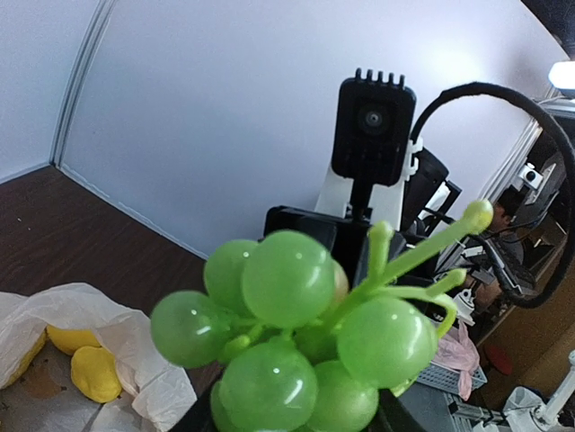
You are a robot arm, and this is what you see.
[request] Compare the surface at (231, 167) with the surface at (269, 220): which one is closer to the camera?
[reply] the surface at (269, 220)
[request] Depth ordering question: the surface at (520, 37) in front of the surface at (237, 310) relative to the camera? Yes or no?
[reply] no
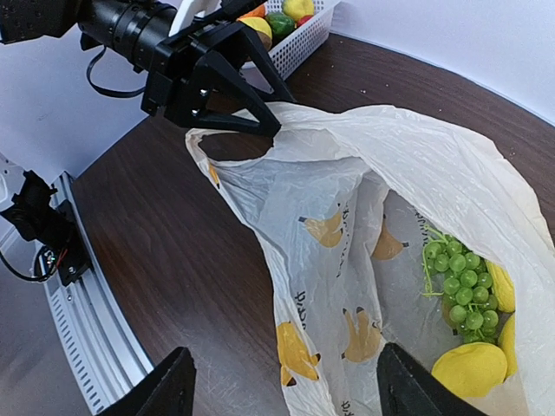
[request] Compare the surface at (214, 67) with the surface at (360, 352): which one is closer to the camera?
[reply] the surface at (214, 67)
[request] Depth ordering question: the surface at (350, 114) in front of the surface at (421, 321) relative to the camera? Yes or no?
[reply] yes
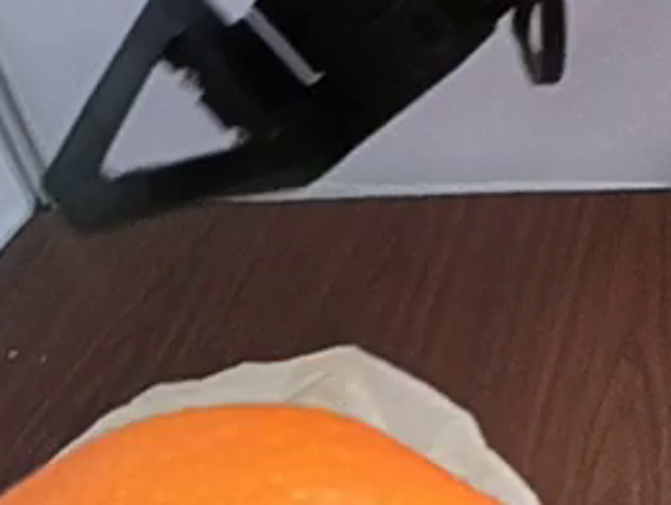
[request] Compare the surface at (78, 290) with the surface at (75, 93): which one is closer to the camera?
[reply] the surface at (78, 290)
[request] Depth ordering question: the surface at (318, 44) in front of the surface at (247, 314) relative to the camera? Yes or no?
[reply] yes
